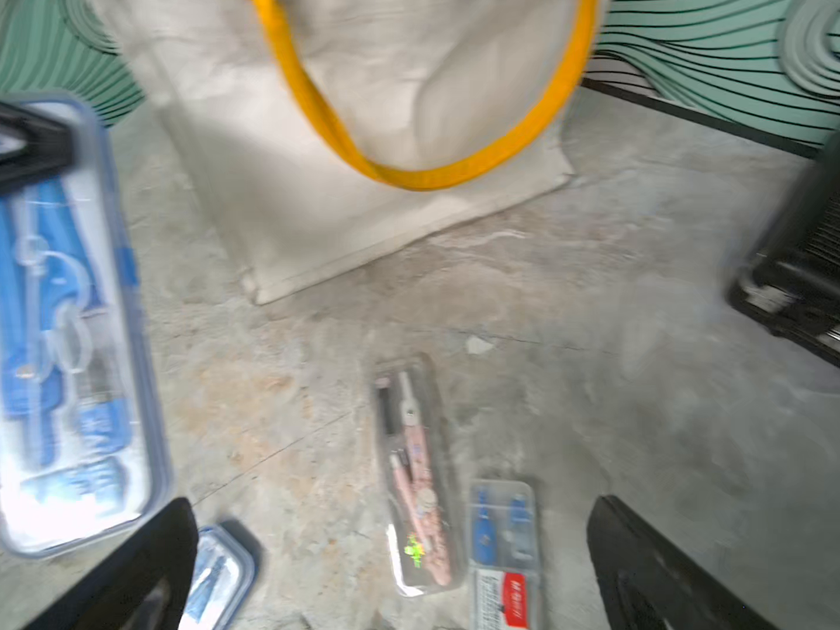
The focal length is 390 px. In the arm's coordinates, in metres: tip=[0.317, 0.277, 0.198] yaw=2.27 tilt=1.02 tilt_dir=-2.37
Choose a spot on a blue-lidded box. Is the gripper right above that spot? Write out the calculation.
Blue-lidded box: at (57, 349)
Spot straight below the gripper: (422, 543)
Error right in the image ≈ -0.134 m
Error up in the image ≈ 0.057 m
Image right, in the arm's axes = (cos(yaw), sin(yaw)) = (cos(2.27), sin(2.27)) = (-0.644, 0.765)
Image up, in the arm's axes = (-sin(yaw), cos(yaw)) = (-0.765, -0.644)
Move = error right · image right + error up · image up = -0.134 · (-0.644, 0.765) + 0.057 · (-0.765, -0.644) = (0.043, -0.139) m
Goal = tip + move = (0.317, 0.277) + (0.043, -0.139) = (0.360, 0.138) m
Length of the move = √(0.043² + (-0.139)²) = 0.145 m
Lined up (within 0.02 m)? 0.145 ≥ 0.02, so no
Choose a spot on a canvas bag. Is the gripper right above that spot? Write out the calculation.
Canvas bag: at (330, 76)
Spot straight below the gripper: (422, 543)
Error right in the image ≈ -0.037 m
Error up in the image ≈ 0.213 m
Image right, in the arm's axes = (cos(yaw), sin(yaw)) = (cos(2.27), sin(2.27)) = (-0.644, 0.765)
Image up, in the arm's axes = (-sin(yaw), cos(yaw)) = (-0.765, -0.644)
Move = error right · image right + error up · image up = -0.037 · (-0.644, 0.765) + 0.213 · (-0.765, -0.644) = (-0.139, -0.165) m
Goal = tip + move = (0.317, 0.277) + (-0.139, -0.165) = (0.178, 0.112) m
Length of the move = √((-0.139)² + (-0.165)²) = 0.216 m
Lined up (within 0.02 m)? 0.216 ≥ 0.02, so no
